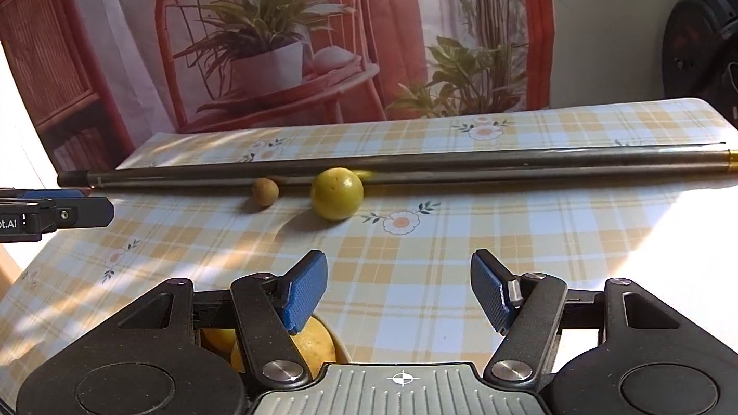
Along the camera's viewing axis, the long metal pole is 30.3cm out.
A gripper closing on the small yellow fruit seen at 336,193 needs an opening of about 4.6cm.
